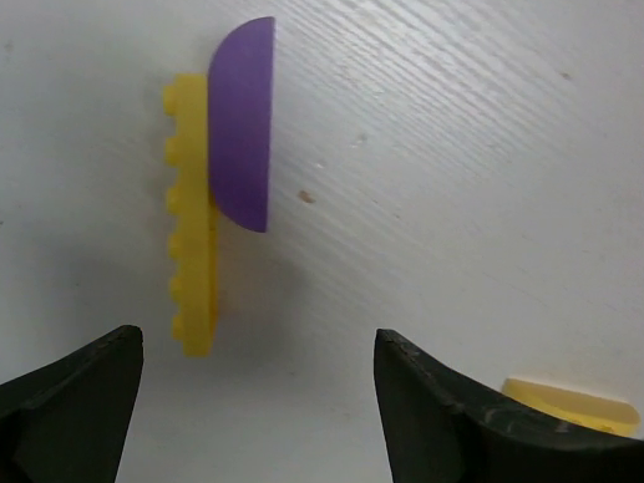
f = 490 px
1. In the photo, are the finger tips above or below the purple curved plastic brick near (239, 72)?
below
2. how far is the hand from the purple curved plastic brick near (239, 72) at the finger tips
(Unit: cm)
about 8.7cm
